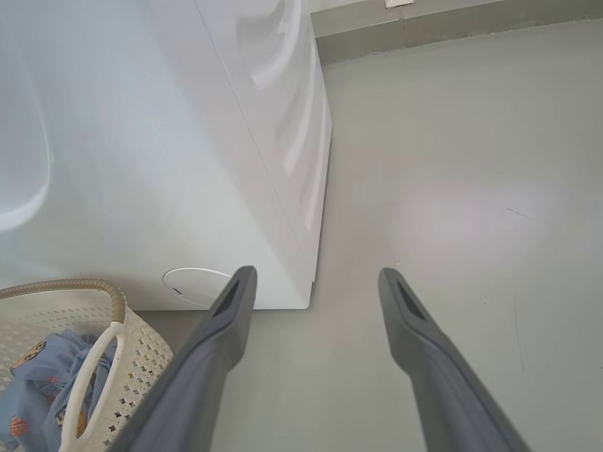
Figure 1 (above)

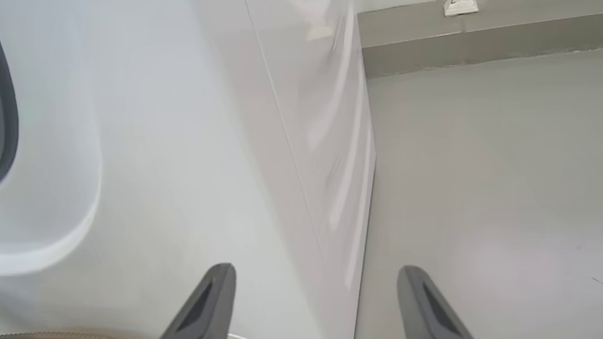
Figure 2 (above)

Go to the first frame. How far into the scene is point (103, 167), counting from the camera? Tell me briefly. Depth: 22.2 cm.
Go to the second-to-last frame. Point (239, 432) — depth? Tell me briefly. Roughly 33.3 cm.
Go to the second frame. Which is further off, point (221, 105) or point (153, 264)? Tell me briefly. Looks like point (153, 264).
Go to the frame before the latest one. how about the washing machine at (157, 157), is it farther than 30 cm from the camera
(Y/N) N
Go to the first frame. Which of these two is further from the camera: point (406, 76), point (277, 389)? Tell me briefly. Farther: point (406, 76)
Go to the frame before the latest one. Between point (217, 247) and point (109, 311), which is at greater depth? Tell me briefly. It's point (109, 311).
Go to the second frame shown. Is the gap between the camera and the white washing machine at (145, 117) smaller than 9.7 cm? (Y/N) N
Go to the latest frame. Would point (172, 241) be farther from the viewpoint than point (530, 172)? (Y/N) N
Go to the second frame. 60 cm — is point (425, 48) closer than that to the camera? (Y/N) N
